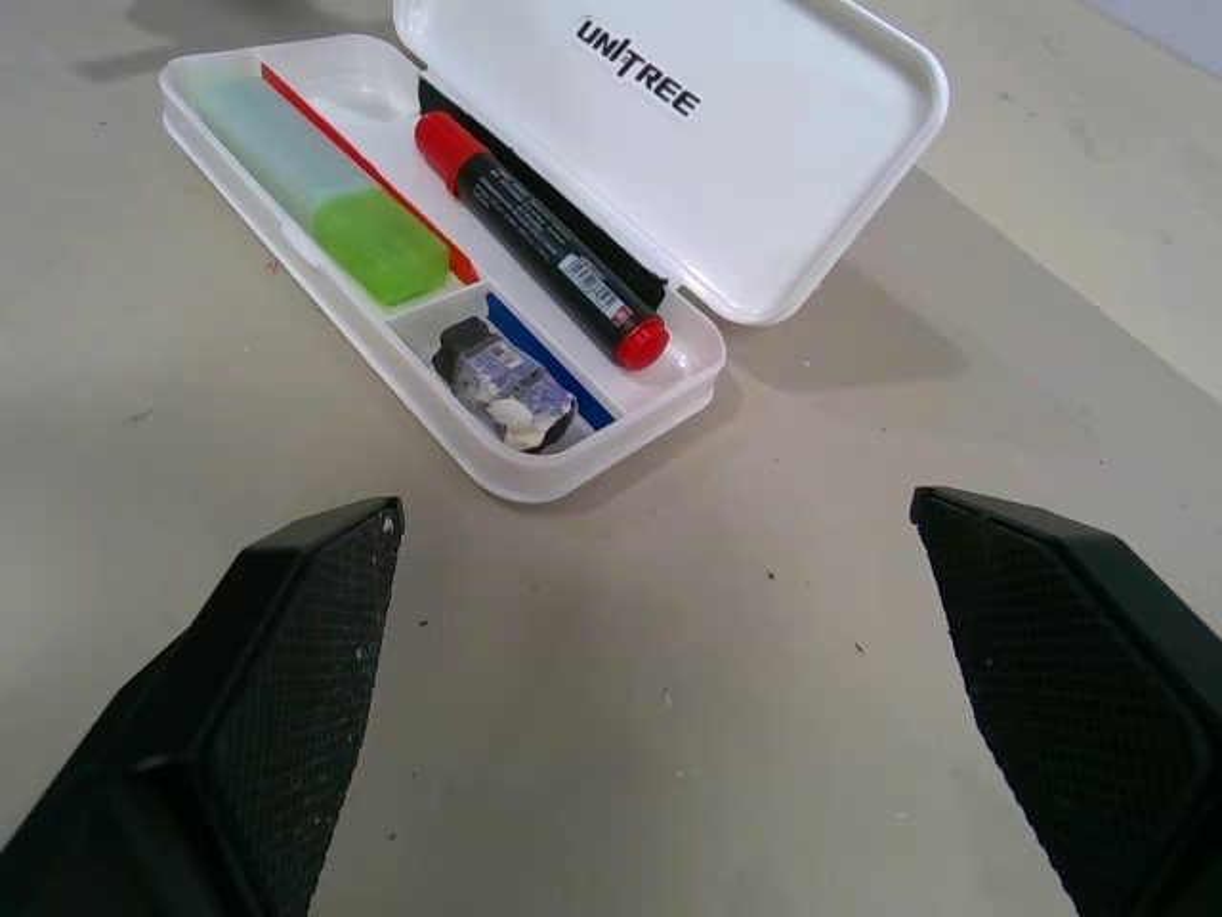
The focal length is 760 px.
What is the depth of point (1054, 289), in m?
0.317
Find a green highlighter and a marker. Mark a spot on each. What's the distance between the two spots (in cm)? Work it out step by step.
Green highlighter: pixel (363, 228), depth ≈ 22.9 cm
Marker: pixel (631, 333), depth ≈ 22.9 cm
Gap across the image ≈ 8.7 cm
Depth gap = 22.9 - 22.9 = 0.0 cm
Straight-line distance = √(gap across the image² + depth gap²) = √(8.7² + 0.0²) = 8.7 cm
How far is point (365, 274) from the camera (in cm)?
22.6
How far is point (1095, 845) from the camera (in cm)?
6.6
